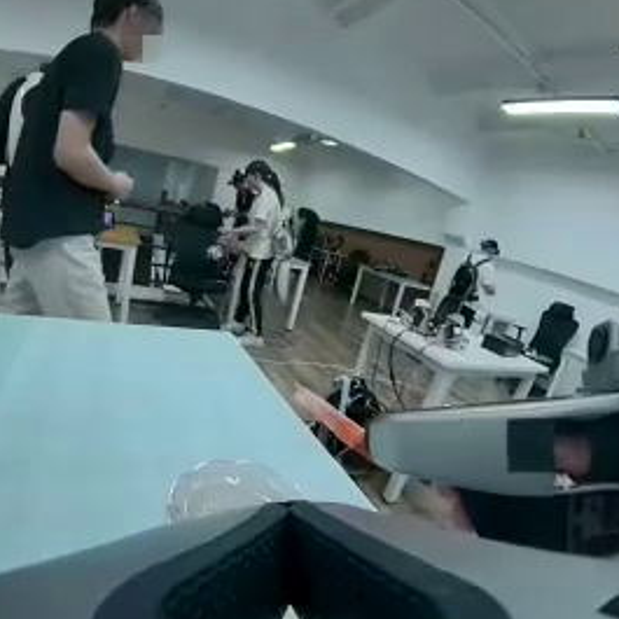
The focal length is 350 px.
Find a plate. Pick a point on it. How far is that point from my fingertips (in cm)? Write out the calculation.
Where the fingertips would meet: at (303, 502), depth ≈ 11.0 cm
Plate: at (227, 489), depth ≈ 39.2 cm
Ahead = object depth - fingertip depth = 39.2 - 11.0 = 28.2 cm
Right of the fingertips ≈ -6.8 cm
Down from the fingertips ≈ 12.1 cm
Total distance = √(ahead² + right² + down²) = √(28.2² + (-6.8)² + 12.1²) = 31.4 cm
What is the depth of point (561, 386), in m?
3.111
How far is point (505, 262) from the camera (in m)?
3.912
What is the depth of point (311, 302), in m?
4.835
